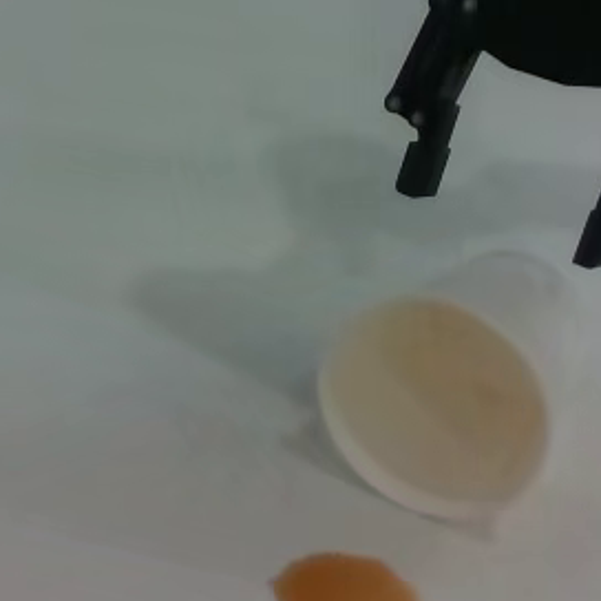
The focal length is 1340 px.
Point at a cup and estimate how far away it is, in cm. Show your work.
Pixel: (445, 385)
Endpoints: (340, 337), (554, 412)
Apparent span = √((554 - 340)² + (412 - 337)²) = 227 px
Actual span ≈ 7.4 cm
Distance = focal length · actual span / apparent span = 1340 · 7.4 / 227 = 43.7 cm
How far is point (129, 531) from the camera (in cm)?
39.7
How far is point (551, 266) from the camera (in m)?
0.550
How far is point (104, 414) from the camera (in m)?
0.444
